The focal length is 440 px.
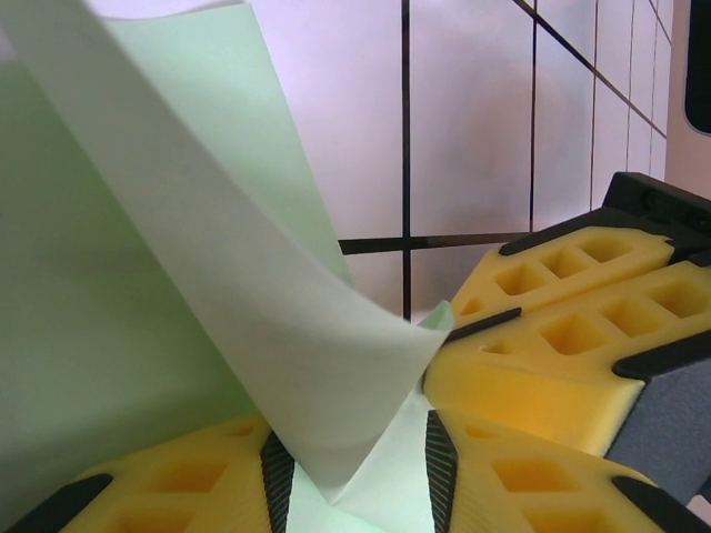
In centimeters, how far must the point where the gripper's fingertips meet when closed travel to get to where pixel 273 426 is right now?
2.2

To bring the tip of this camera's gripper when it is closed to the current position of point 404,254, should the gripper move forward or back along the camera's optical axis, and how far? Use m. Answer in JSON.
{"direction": "forward", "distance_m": 0.040}

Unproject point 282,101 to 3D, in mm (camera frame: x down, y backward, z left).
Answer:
(-37, -98, 16)

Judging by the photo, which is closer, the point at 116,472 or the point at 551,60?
the point at 116,472

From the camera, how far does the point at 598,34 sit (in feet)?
0.90

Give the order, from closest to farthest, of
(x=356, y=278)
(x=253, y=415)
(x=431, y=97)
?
(x=253, y=415) < (x=356, y=278) < (x=431, y=97)

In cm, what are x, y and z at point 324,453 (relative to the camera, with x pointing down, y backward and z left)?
(4.0, -9.4, 0.6)

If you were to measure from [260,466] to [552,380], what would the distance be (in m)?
0.06

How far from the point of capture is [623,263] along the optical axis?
10.3 cm

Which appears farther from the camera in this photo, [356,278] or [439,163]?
[439,163]

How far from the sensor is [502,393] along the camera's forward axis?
0.09m

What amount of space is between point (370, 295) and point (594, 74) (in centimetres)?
24.5

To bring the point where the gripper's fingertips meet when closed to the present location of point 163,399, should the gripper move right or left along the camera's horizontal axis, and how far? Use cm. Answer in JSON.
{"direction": "left", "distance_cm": 3.7}

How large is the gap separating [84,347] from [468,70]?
147mm

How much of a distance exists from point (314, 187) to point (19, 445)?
7.4 cm

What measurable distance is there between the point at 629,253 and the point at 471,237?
2.52 inches

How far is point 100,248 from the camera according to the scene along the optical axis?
2.84 inches

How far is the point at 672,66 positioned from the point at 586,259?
54.3 centimetres

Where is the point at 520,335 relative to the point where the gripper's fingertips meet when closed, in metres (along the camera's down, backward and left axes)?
(-0.020, 0.000, -0.034)

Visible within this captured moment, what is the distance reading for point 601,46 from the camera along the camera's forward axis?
0.915ft

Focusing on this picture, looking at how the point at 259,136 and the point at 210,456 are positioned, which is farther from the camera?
the point at 259,136

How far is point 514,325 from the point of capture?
0.318 feet

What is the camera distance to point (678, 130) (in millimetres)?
517

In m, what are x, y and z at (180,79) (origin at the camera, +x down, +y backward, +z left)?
(-0.035, -0.080, 0.032)

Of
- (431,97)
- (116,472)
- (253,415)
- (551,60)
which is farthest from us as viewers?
(551,60)

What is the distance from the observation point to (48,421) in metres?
0.07

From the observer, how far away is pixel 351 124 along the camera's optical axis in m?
0.11
